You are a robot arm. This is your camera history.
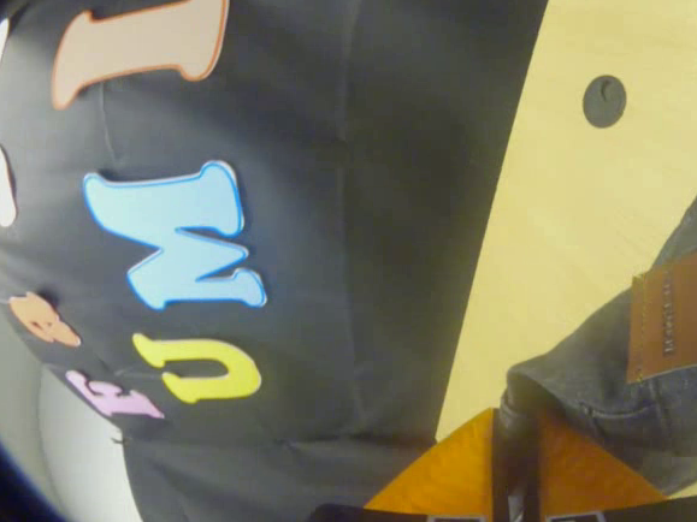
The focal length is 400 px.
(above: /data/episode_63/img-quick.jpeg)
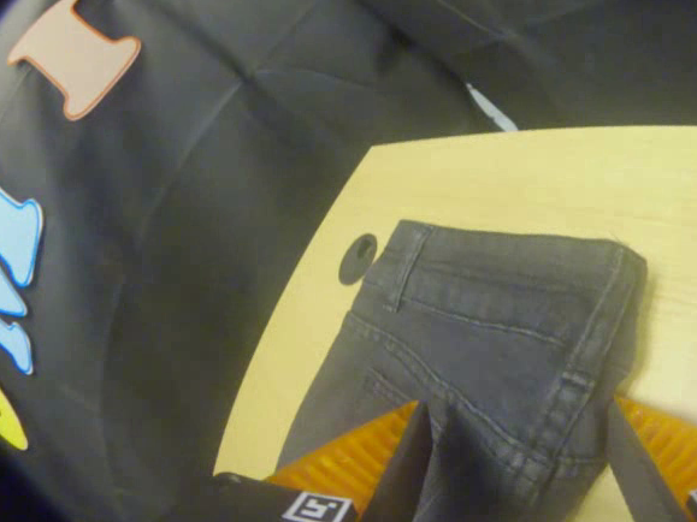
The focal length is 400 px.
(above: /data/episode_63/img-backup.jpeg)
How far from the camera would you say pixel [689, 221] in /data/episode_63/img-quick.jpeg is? approx. 198 mm
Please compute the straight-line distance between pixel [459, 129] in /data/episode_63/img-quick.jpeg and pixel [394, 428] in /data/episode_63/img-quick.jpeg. approx. 1134 mm
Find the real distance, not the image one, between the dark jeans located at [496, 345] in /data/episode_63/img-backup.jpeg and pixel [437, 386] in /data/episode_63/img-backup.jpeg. approx. 38 mm
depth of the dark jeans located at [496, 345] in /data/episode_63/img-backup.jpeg approx. 155 mm
